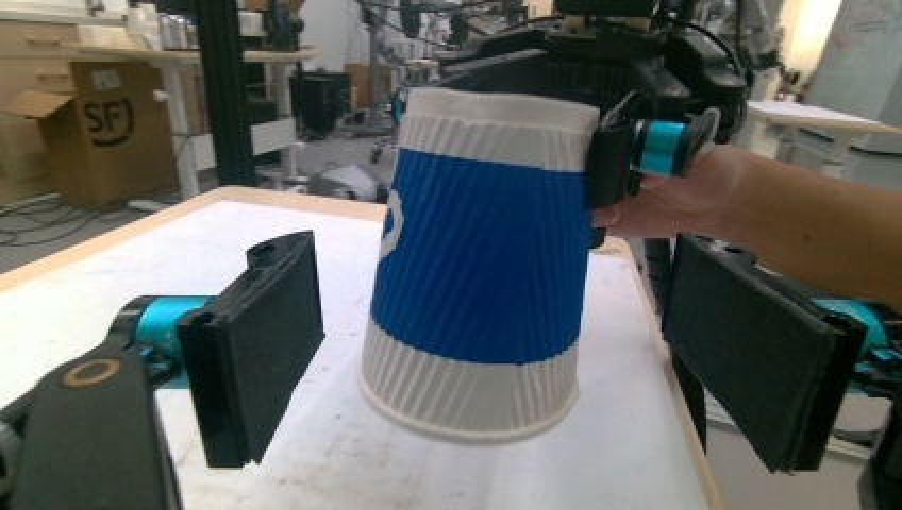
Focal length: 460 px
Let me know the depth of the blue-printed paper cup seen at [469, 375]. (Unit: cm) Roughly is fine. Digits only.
13
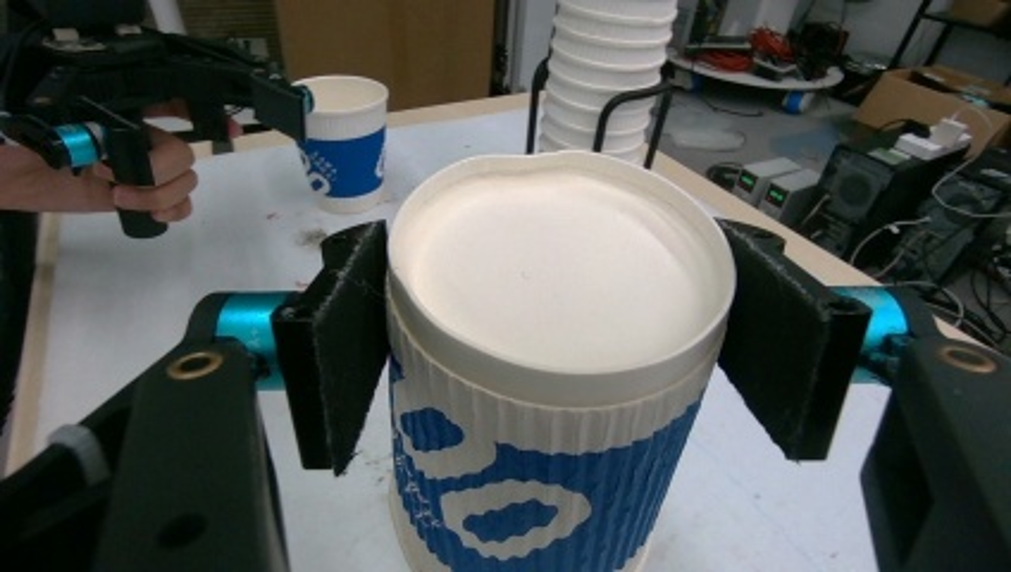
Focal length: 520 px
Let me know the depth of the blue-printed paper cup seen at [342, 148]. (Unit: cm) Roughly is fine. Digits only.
39
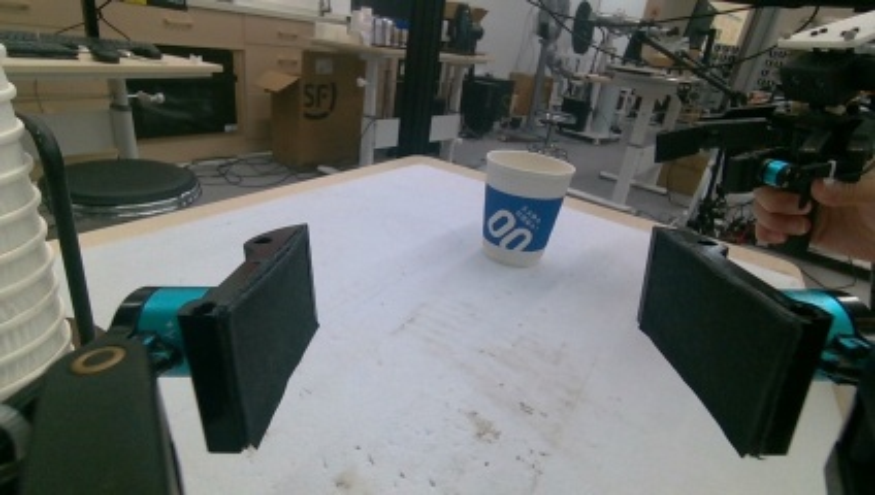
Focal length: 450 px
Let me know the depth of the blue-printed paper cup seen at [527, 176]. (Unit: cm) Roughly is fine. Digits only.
37
